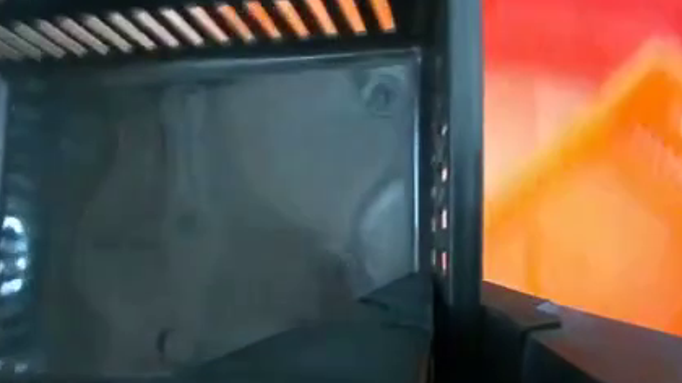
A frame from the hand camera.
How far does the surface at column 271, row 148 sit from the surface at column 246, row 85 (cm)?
about 2.9 centimeters

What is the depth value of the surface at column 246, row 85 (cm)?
about 21.9 centimeters

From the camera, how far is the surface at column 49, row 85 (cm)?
about 24.3 centimeters

